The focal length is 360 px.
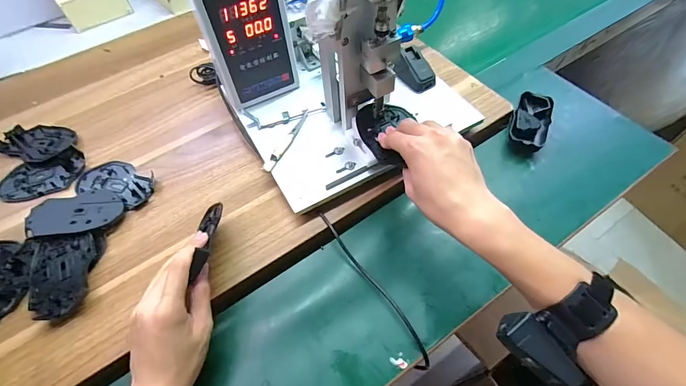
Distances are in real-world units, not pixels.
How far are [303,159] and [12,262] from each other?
372 millimetres

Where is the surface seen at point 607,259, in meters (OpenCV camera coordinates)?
(0.861, 0.216, 1.181)

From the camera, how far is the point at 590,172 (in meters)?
0.544

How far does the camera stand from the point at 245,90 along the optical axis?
0.530 m

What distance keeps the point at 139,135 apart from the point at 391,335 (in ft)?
1.580

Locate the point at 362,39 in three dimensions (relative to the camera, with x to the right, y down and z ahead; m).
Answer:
(0.020, -0.164, 0.389)

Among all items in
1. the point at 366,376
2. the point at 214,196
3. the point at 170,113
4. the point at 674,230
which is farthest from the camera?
the point at 674,230

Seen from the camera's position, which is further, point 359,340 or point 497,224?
point 359,340

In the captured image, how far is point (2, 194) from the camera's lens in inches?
19.95

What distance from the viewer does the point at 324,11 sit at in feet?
1.122

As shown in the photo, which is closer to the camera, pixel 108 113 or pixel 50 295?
pixel 50 295

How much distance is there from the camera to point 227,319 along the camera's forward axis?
434 millimetres

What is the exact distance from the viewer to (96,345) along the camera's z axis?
391 millimetres

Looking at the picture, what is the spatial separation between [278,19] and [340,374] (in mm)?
442

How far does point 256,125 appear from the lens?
53.5 centimetres

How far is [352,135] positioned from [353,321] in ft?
0.771

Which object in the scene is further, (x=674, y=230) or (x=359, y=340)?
(x=674, y=230)

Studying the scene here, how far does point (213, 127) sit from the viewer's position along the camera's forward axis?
0.573 m

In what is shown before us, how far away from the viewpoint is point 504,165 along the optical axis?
0.540 m

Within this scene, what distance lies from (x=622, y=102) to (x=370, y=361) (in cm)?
118.6

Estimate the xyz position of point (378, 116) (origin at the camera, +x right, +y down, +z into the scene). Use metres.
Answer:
(0.045, -0.097, 0.459)

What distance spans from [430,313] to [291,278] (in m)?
0.175

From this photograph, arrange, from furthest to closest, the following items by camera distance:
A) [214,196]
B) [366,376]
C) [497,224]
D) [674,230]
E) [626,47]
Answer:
[674,230], [626,47], [214,196], [366,376], [497,224]
